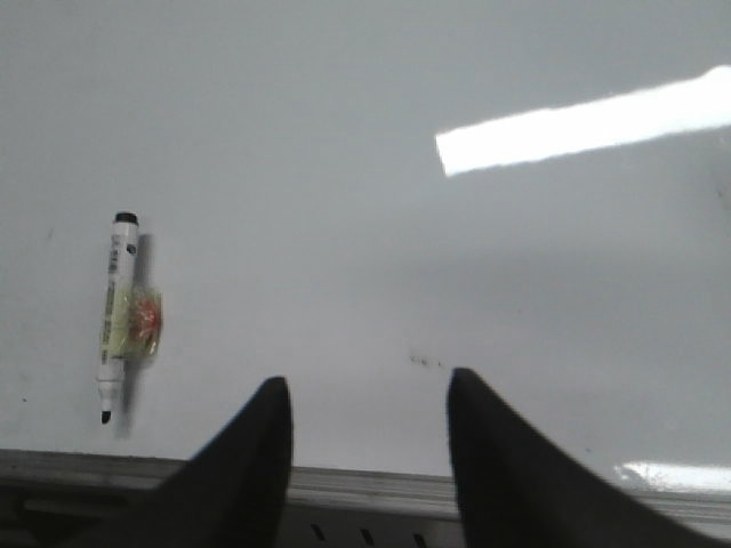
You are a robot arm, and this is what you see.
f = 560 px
wrist frame vert delta from the tool axis to the whiteboard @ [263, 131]: up by 22 mm
forward TCP travel left to the black cap @ [122, 217]: 256 mm
jaw tips to the whiteboard forward along the tool axis: 276 mm
L/R of the whiteboard w.r.t. gripper: left
